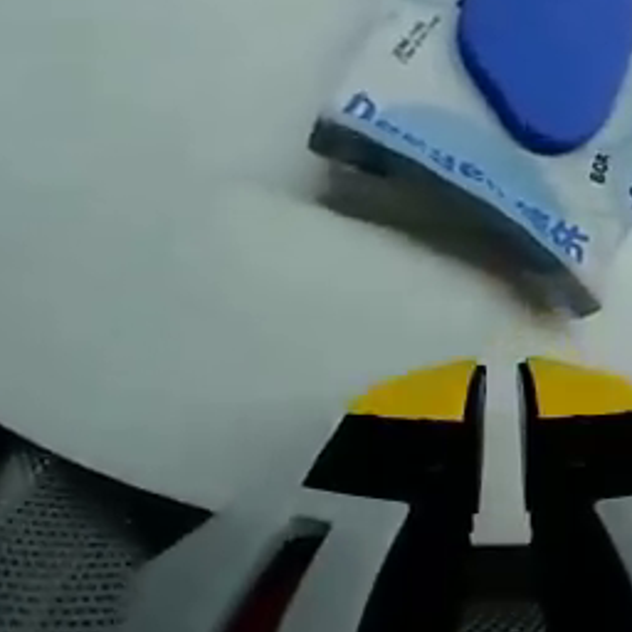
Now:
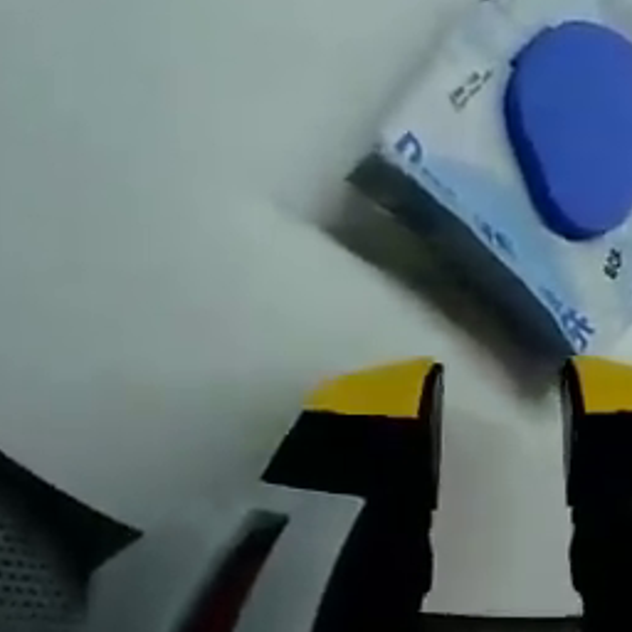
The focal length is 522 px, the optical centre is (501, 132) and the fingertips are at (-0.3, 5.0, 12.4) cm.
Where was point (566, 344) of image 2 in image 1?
[555, 260]
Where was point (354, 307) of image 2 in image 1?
[357, 265]
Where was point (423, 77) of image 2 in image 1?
[366, 41]
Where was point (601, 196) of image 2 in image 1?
[575, 106]
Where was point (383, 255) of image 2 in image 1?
[379, 213]
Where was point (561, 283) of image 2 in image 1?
[544, 199]
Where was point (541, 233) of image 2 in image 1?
[515, 154]
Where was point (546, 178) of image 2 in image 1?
[511, 103]
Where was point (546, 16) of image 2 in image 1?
out of view
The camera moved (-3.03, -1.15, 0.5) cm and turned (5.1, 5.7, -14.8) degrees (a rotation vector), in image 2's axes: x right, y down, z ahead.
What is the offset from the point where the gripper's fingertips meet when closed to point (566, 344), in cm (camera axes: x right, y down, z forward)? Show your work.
Match in image 1: (555, 260)
Lens distortion: significant, but it mostly cancels in the depth
Without the rotation = (555, 260) rotated by (-5.1, -5.7, 14.8) degrees = (463, 313)
Parallax in x = 463 - 566 = -103 px
Pixels from centre = 463 - 501 = -38 px
Depth = (focal length · move right - pixels from centre · move ahead) / parallax = (522 · (-3.03) - (-38) · 0.5) / (-103) = (-1581.66 - (-19)) / (-103) = -1562.66 / (-103) = 15.2 cm
Right of the camera ≈ 2.0 cm
Down from the camera ≈ 6.5 cm
From the fingertips = (right, down, depth) - fingertips = (2.0, 6.5, 15.2) - (-0.3, 5.0, 12.4) = (2.3, 1.5, 2.8) cm
Between the fingers? no
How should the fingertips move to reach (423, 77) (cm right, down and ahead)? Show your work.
Match in image 1: (366, 41)
Lens distortion: small
Without the rotation = (366, 41) rotated by (-5.1, -5.7, 14.8) degrees = (334, 47)
Parallax in x = 334 - 423 = -89 px
Pixels from centre = 334 - 501 = -167 px
Depth = (focal length · move right - pixels from centre · move ahead) / parallax = (522 · (-3.03) - (-167) · 0.5) / (-89) = (-1581.66 - (-83.5)) / (-89) = -1498.16 / (-89) = 16.8 cm
Right of the camera = (x - centre x) · depth / focal length = (423 - 501) · 16.8 / 522 = -2.5 cm
Down from the camera = (y - centre y) · depth / focal length = (77 - 132) · 16.8 / 522 = -1.8 cm
From the fingertips = (right, down, depth) - fingertips = (-2.5, -1.8, 16.8) - (-0.3, 5.0, 12.4) = (-2.2, -6.8, 4.4) cm
Between the fingers? no
